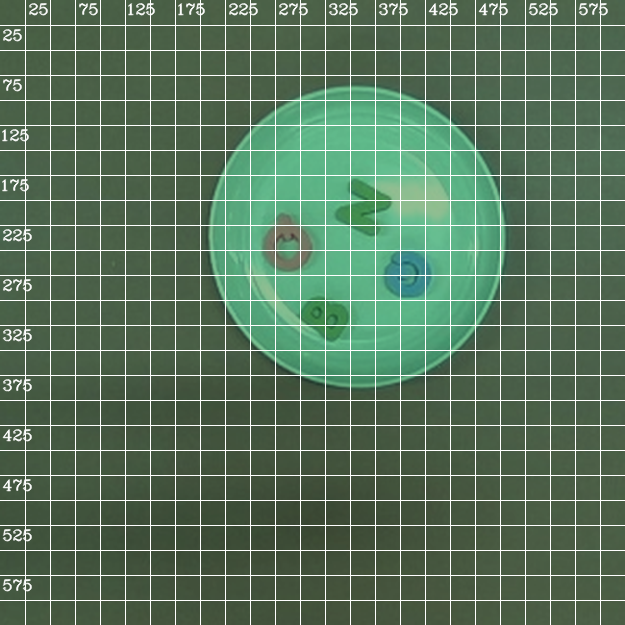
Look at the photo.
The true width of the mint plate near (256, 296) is 7.9 inches.
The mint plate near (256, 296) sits 22.4 inches from the camera.
